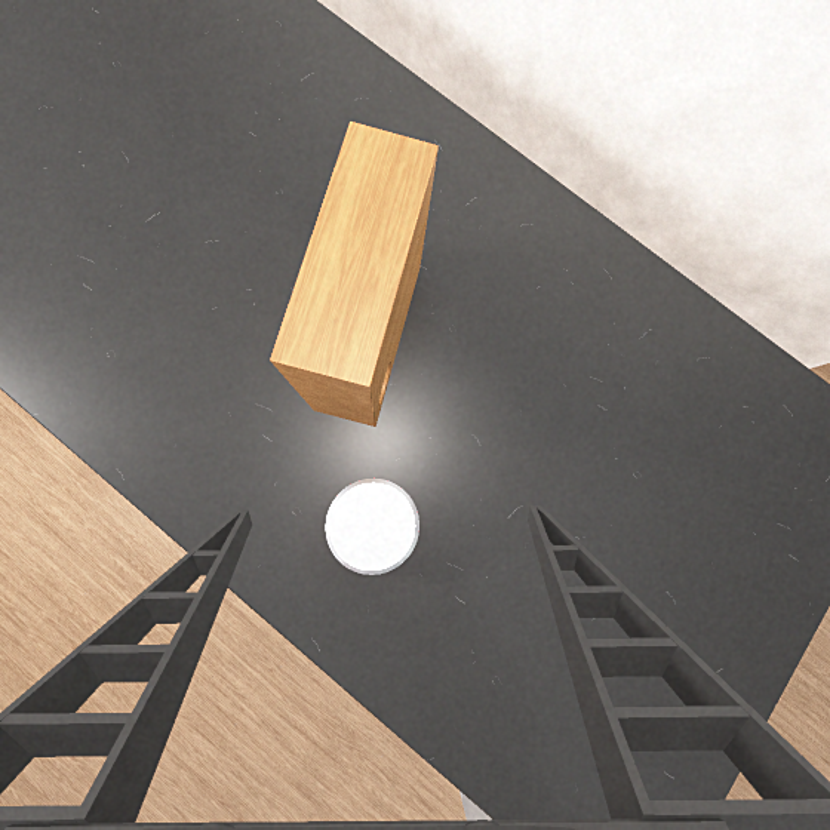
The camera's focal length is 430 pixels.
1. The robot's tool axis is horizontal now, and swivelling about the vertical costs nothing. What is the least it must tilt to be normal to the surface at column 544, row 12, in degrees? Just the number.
0
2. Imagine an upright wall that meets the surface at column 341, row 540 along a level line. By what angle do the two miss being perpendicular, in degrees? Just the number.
1
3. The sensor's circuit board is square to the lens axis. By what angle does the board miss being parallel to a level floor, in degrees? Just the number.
11
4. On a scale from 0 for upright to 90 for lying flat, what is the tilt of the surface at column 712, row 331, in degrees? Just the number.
90
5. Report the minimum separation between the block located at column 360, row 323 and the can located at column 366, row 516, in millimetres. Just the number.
53
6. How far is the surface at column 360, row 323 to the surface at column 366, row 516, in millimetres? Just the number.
185
